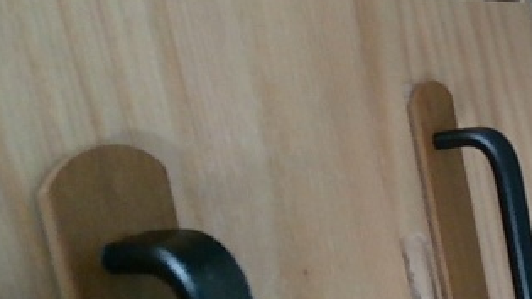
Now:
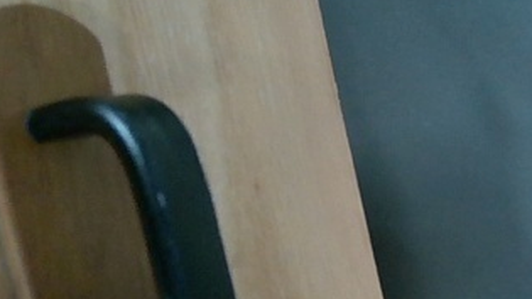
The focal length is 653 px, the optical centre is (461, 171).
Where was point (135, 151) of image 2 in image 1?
moved
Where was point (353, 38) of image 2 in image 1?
out of view
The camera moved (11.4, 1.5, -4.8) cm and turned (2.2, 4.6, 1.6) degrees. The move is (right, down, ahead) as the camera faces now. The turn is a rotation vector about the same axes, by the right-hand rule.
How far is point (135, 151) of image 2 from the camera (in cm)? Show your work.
Same point in image 1: it moved, so can't triangulate
Estimated depth ~ 11.8 cm
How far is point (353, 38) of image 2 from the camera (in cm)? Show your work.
Same point in image 1: out of view, so can't triangulate
Estimated depth ~ 41.2 cm
